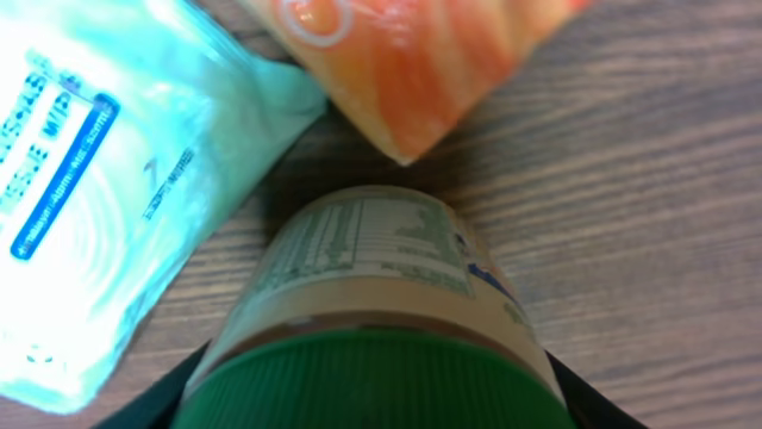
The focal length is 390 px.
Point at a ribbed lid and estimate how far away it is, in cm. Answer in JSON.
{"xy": [389, 379], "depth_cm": 4.9}
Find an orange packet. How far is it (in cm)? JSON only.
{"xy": [408, 58], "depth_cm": 7.2}
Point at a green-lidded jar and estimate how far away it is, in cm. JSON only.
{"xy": [376, 339], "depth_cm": 5.4}
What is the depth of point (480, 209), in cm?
11.0
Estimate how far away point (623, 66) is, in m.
0.095
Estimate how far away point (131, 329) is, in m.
0.111
